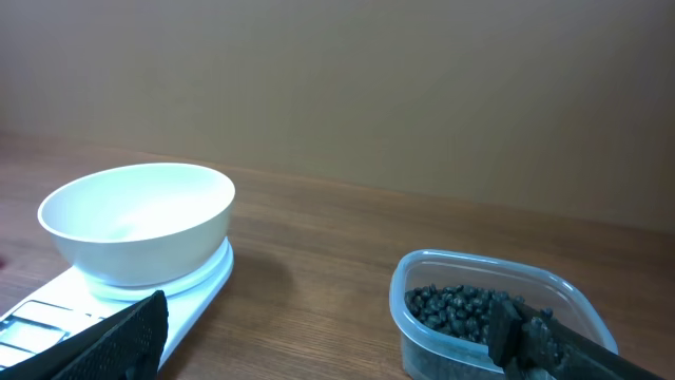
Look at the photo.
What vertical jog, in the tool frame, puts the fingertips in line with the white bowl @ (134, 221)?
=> It's 0.122 m down in the gripper's frame.
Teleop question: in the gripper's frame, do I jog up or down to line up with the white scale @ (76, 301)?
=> Shift down.
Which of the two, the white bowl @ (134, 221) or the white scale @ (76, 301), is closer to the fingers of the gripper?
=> The white scale is the nearer one.
